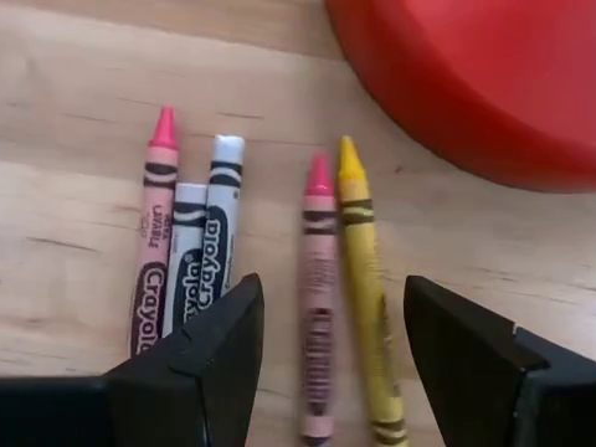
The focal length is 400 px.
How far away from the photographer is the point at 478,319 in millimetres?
77

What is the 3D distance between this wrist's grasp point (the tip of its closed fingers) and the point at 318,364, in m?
0.022

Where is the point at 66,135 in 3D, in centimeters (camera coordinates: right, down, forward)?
(-6.6, -2.5, 11.4)

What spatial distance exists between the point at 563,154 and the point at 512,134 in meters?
0.013

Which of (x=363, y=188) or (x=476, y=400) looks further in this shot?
(x=363, y=188)

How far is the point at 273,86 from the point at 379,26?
0.034 metres

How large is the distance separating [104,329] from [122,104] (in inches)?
2.52

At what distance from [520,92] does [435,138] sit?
0.074 ft

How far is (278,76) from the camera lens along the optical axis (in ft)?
0.379

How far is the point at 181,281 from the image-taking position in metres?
0.109

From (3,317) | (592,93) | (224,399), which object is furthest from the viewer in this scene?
(3,317)

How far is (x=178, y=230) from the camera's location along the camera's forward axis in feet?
0.358

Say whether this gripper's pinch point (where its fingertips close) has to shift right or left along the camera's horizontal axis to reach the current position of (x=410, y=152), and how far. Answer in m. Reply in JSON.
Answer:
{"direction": "right", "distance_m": 0.021}

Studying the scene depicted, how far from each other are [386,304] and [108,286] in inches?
3.12

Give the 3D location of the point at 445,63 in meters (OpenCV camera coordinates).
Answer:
(0.034, -0.037, 0.092)

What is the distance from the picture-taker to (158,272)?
11.0cm

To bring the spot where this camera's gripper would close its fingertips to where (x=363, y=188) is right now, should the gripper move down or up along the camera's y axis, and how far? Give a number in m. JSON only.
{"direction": "up", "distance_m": 0.028}

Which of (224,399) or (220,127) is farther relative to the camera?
(220,127)

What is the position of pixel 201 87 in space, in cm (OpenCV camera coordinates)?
(-2.7, -3.9, 11.5)

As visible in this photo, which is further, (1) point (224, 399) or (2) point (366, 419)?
(2) point (366, 419)

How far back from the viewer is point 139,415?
0.039 meters

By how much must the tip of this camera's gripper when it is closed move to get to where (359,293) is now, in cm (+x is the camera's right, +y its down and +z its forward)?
(0.6, 0.1, 0.3)

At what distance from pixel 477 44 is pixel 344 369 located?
0.091 meters

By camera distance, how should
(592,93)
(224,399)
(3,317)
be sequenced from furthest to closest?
(3,317) → (592,93) → (224,399)

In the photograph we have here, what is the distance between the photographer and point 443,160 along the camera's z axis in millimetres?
116

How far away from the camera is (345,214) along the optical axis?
0.113 metres

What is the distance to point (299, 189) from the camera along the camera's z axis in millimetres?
115
